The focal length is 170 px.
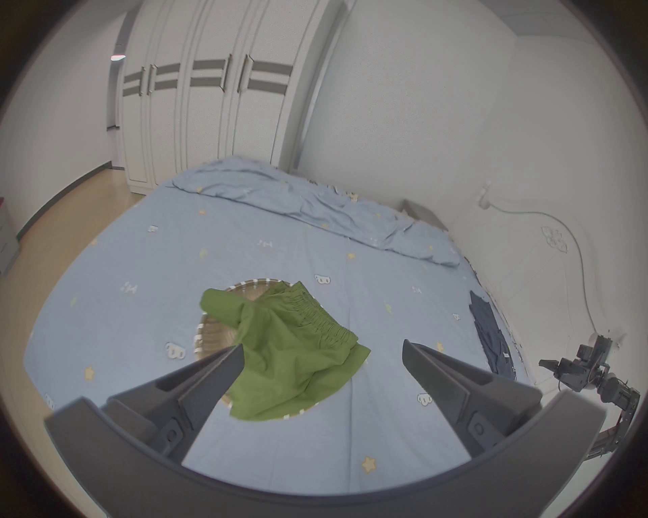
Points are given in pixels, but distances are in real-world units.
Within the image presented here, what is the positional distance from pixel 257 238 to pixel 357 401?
556mm

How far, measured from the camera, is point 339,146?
1.41 m

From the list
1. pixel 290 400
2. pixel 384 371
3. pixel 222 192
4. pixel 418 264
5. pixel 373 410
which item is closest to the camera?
pixel 290 400

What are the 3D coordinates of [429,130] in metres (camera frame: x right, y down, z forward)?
(0.966, -1.180, 1.215)

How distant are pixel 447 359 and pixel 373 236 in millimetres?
759

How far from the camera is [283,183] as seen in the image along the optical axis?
2.601 feet

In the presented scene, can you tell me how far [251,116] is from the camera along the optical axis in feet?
2.80

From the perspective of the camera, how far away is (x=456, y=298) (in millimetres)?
716

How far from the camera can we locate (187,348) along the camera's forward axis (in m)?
0.28

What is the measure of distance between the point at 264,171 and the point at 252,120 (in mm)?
407

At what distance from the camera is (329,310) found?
18.26 inches

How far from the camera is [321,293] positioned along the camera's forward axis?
501 millimetres

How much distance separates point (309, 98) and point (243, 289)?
62.55 inches

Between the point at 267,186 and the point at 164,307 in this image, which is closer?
the point at 164,307

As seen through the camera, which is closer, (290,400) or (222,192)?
(290,400)

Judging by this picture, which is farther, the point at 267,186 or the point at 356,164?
the point at 356,164

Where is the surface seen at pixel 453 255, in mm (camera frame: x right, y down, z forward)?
(792, -24, 921)

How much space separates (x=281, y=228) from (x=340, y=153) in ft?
3.95

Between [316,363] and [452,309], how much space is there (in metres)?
0.70

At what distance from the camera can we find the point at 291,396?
0.721 ft

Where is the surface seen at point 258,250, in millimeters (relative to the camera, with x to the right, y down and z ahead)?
(-209, -29, 543)

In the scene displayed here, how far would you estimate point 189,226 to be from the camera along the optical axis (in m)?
0.52

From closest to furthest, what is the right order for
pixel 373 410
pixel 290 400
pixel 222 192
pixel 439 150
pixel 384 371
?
pixel 290 400, pixel 373 410, pixel 384 371, pixel 222 192, pixel 439 150
